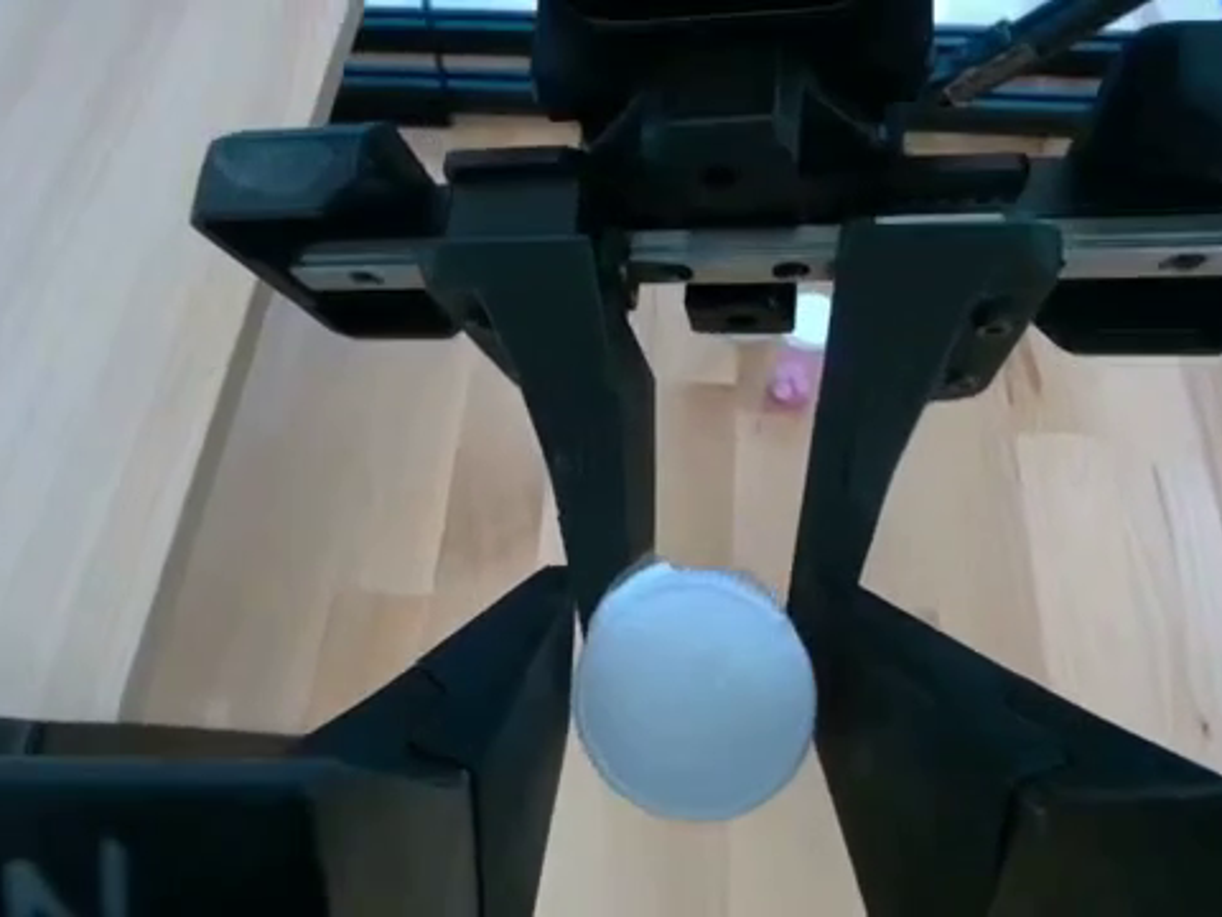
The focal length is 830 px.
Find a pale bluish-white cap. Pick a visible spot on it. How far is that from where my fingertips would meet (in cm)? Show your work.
Where the fingertips would meet: pixel (691, 610), depth ≈ 11.0 cm
Pale bluish-white cap: pixel (696, 691), depth ≈ 8.5 cm
Forward = object depth - fingertip depth = 8.5 - 11.0 = -2.5 cm
Right of the fingertips ≈ -0.2 cm
Down from the fingertips ≈ 0.4 cm
Straight-line distance = √(forward² + right² + down²) = √((-2.5)² + (-0.2)² + 0.4²) = 2.5 cm
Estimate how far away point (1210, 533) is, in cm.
39.3
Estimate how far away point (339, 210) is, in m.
0.14
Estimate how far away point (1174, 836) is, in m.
0.04
